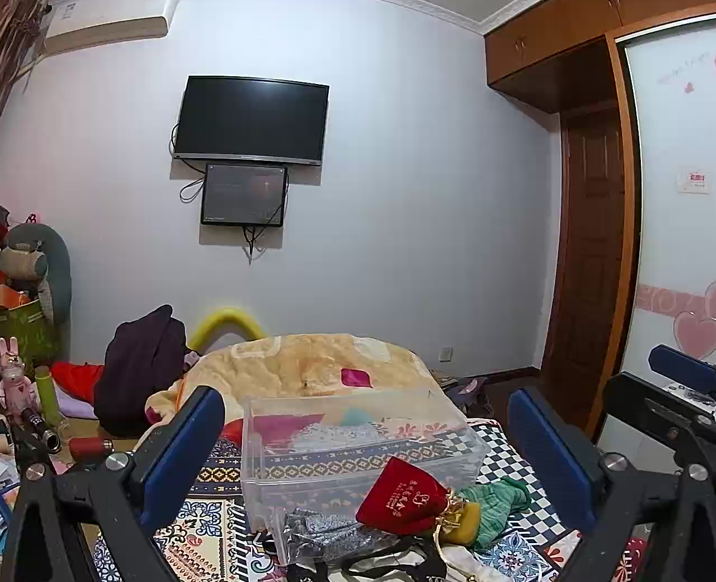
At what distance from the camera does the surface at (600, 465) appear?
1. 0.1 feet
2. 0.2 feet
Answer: 2. 0.2 feet
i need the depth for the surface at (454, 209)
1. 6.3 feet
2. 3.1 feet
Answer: 1. 6.3 feet
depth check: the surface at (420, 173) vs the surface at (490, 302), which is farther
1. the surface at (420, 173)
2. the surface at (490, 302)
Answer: 2. the surface at (490, 302)
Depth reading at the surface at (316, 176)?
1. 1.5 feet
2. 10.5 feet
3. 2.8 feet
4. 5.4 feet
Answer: 4. 5.4 feet
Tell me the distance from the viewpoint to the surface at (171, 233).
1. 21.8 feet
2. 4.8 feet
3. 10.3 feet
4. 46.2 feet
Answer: 2. 4.8 feet
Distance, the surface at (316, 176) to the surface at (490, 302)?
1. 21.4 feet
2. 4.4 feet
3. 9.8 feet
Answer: 2. 4.4 feet
